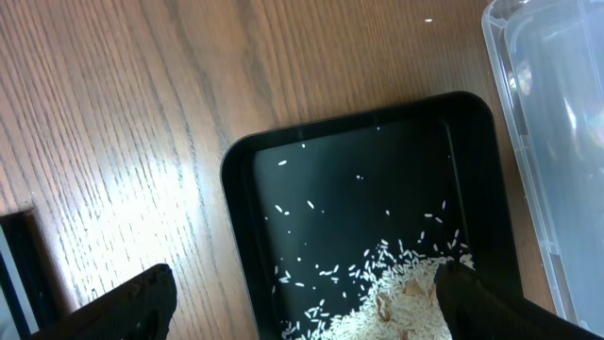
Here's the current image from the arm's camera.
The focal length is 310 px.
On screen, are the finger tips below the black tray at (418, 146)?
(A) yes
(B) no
A
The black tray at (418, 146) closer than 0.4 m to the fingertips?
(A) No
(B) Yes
B
